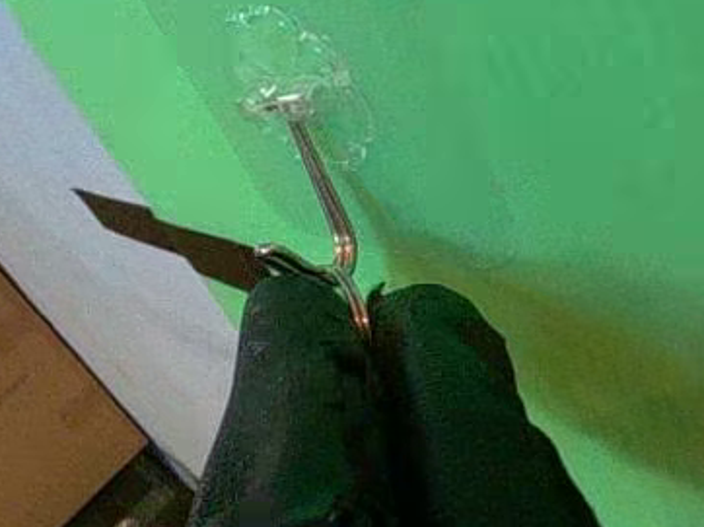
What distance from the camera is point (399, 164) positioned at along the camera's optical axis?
0.330 feet

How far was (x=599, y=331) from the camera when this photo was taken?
9.4cm

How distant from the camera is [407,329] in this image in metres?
0.089

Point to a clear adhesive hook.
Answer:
(306, 135)

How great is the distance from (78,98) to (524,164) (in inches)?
4.79

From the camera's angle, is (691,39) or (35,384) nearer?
(691,39)

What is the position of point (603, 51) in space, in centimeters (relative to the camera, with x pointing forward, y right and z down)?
(6.9, 2.2, -1.8)

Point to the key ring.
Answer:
(339, 275)

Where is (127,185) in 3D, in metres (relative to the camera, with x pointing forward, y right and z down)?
(0.194, -0.057, -0.019)

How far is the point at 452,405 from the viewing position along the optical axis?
0.240 ft

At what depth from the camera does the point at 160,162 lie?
16.3 centimetres

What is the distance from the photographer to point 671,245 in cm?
7.8

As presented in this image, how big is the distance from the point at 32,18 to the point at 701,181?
138 millimetres

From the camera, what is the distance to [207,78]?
0.394 ft

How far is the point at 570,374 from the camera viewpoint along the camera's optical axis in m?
0.104

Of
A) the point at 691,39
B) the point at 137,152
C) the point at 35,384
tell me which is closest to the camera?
the point at 691,39

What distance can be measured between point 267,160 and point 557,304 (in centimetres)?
5.2

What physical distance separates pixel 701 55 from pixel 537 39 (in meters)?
0.015
